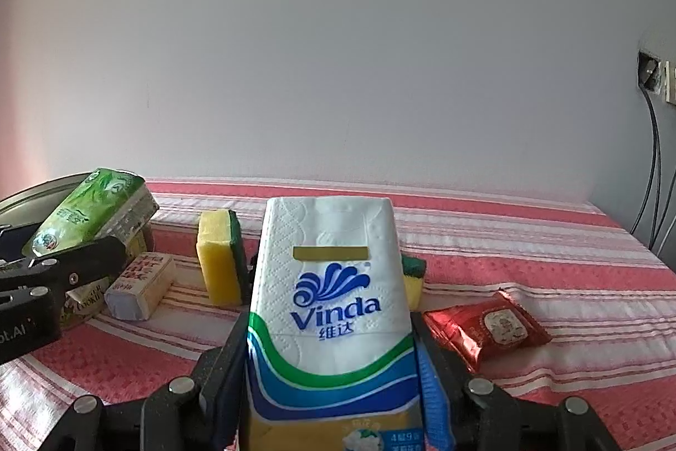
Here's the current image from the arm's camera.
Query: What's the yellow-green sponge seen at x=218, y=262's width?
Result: Approximately 3.1cm
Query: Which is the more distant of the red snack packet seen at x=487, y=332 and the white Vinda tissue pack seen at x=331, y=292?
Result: The red snack packet
